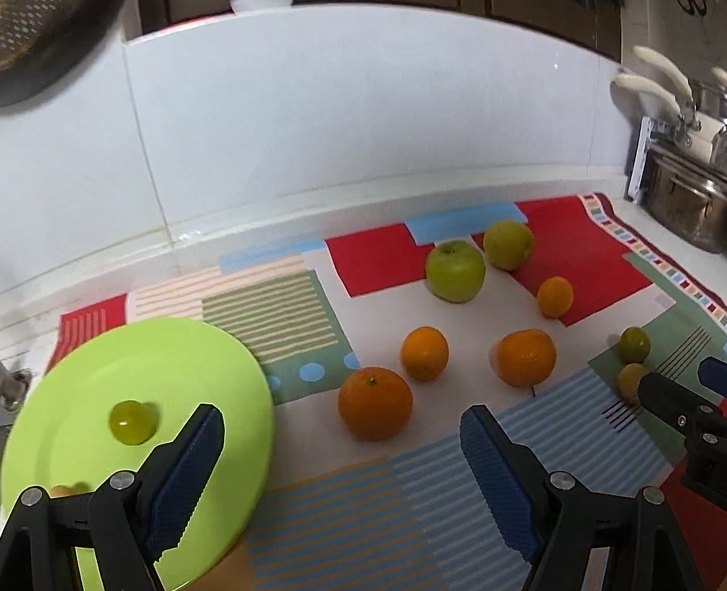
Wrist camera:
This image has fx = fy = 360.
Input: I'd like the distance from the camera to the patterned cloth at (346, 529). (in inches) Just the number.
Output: 5.8
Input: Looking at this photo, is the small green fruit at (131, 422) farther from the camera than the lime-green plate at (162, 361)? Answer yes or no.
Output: No
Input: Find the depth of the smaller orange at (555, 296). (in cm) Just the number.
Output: 25.6
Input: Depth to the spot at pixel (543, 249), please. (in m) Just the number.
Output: 0.348
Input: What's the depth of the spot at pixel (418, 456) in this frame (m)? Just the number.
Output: 0.182
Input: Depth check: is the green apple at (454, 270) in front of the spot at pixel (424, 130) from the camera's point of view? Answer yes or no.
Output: Yes
